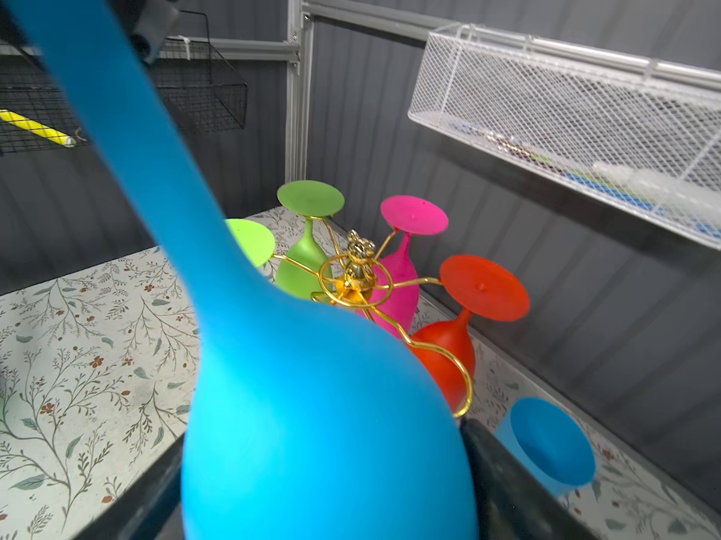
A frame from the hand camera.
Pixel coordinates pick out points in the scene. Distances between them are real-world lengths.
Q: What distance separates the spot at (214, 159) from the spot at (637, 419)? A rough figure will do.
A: The 3D distance between the spot at (214, 159) and the spot at (637, 419) comes to 98 centimetres.
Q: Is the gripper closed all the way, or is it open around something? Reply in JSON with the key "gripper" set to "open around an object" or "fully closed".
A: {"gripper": "open around an object"}
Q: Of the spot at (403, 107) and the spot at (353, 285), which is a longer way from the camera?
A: Between the spot at (353, 285) and the spot at (403, 107), the one that lies farther from the camera is the spot at (403, 107).
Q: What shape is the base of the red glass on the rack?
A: The base of the red glass is a flat, round disc.
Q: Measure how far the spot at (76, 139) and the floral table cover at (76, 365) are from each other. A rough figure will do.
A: Between the spot at (76, 139) and the floral table cover at (76, 365), the distance is 33 centimetres.
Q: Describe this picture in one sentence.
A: A blue stemmed glass is held upside down close to the camera, with green, pink and red glasses hanging upside down on a gold rack and a blue cup on a floral-patterned surface behind it.
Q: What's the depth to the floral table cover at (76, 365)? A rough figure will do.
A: In this image, the depth of the floral table cover at (76, 365) is roughly 45 centimetres.
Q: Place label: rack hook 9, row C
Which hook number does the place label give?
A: The label gives hook number 9.
